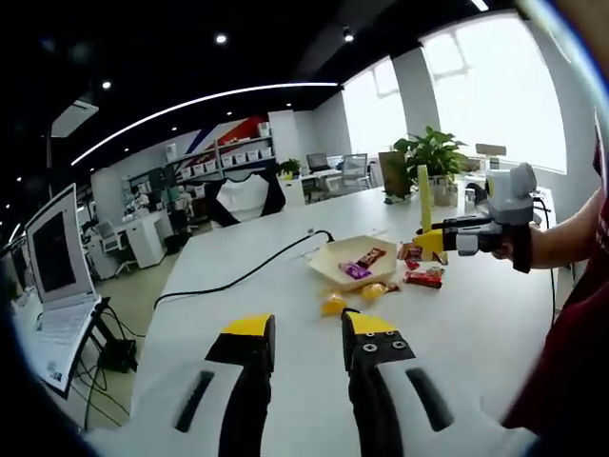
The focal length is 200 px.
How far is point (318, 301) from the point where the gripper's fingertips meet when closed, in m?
0.264

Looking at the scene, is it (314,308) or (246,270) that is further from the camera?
(246,270)

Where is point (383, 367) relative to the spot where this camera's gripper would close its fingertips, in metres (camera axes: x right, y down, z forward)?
(0.030, 0.003, -0.066)

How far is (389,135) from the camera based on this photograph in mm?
2973

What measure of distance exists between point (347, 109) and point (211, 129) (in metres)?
3.393

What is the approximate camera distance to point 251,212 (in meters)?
1.117

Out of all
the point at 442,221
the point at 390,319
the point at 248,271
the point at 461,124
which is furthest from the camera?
the point at 461,124

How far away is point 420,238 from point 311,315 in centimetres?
22.5

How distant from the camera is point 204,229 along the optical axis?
3696 mm

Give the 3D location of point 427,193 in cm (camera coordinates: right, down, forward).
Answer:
(15.9, -4.4, 23.7)

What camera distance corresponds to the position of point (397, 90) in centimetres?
241.0

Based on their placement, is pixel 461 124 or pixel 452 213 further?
pixel 461 124

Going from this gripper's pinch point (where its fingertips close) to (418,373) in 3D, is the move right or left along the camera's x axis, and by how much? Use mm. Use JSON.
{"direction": "right", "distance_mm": 42}

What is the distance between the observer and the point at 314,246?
0.619m

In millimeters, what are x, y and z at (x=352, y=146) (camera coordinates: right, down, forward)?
(911, -1727, 4041)

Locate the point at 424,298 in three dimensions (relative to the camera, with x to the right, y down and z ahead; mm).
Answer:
(212, 134, 310)

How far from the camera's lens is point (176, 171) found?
408.5 centimetres

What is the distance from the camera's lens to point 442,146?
72.7cm

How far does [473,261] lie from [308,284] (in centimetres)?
40.4

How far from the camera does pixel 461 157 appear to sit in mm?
694

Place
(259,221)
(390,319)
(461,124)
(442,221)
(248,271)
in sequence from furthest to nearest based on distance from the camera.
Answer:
(461,124) → (259,221) → (442,221) → (248,271) → (390,319)

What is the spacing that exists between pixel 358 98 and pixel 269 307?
4115mm

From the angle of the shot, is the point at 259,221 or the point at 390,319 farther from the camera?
the point at 259,221

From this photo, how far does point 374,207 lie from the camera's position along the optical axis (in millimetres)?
909

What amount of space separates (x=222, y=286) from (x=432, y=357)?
48.2 centimetres

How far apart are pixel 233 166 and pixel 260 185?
3.852 metres

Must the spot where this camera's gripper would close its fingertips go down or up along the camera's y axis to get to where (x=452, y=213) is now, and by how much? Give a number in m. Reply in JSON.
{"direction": "up", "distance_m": 0.099}
